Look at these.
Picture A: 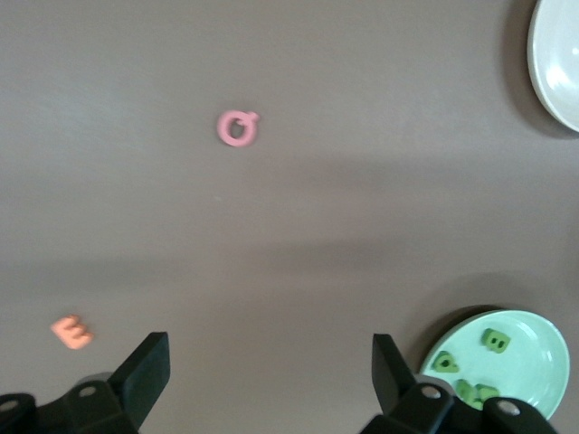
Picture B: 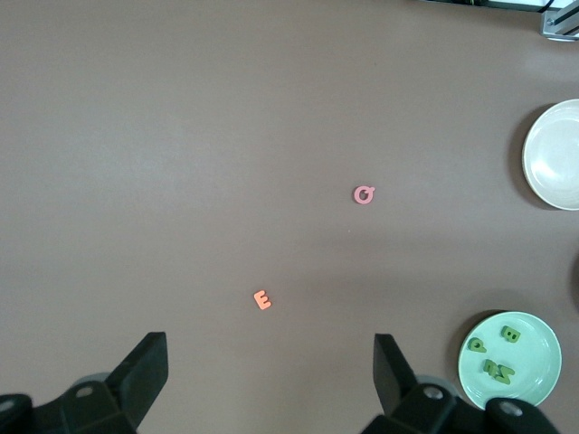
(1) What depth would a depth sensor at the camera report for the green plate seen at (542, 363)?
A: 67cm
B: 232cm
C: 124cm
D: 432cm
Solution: A
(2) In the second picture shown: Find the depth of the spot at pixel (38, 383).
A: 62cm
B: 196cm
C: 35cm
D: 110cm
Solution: A
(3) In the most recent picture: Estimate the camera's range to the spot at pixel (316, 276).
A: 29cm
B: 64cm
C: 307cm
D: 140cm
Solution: B
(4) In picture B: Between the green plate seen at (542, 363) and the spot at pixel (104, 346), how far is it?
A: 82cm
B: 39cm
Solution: A
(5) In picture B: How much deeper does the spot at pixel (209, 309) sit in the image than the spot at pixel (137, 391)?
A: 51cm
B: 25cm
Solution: A
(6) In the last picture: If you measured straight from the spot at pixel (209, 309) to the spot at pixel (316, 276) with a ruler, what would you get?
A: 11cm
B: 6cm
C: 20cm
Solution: C
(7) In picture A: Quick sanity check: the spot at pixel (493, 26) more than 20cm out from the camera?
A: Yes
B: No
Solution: A
